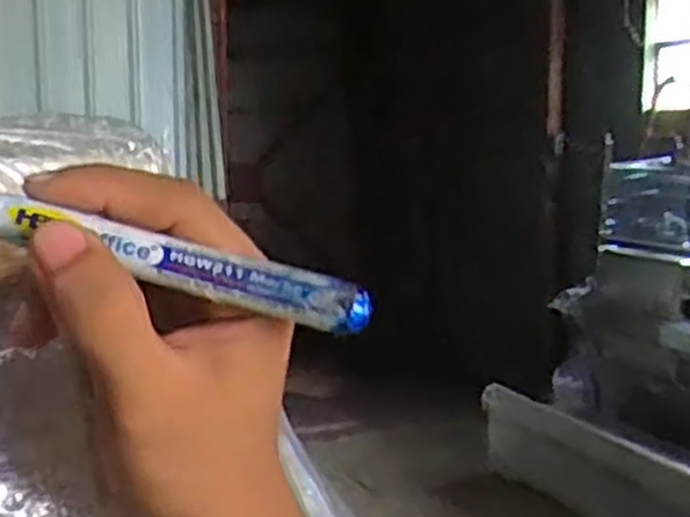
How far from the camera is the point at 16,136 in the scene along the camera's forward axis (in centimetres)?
32.8

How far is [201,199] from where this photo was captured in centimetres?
27.6

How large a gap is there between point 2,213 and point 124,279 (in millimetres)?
42

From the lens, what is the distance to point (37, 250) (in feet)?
0.818

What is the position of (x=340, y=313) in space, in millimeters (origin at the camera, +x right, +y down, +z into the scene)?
(-1, 16, 264)

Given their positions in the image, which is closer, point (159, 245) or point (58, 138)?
point (159, 245)

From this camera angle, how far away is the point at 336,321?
0.265 m

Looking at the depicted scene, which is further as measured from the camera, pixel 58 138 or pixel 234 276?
pixel 58 138

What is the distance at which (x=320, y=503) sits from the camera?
1.725 meters

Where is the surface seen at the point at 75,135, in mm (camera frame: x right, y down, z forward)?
(-104, -48, 343)

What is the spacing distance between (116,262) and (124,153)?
11.3 cm

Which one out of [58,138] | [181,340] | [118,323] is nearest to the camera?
[118,323]

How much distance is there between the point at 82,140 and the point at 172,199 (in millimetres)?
92

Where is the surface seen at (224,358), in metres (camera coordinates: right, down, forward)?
(-0.037, 0.031, 0.271)

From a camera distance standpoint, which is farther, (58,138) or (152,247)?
(58,138)

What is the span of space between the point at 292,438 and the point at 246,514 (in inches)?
74.49

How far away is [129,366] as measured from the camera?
249mm

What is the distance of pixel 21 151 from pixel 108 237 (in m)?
0.093

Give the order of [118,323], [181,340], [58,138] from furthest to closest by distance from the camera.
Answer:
[58,138]
[181,340]
[118,323]

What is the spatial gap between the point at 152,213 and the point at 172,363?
0.046 meters

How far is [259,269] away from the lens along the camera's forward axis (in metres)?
0.265

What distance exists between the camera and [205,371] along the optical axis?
0.862 ft

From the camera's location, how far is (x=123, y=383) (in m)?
0.249
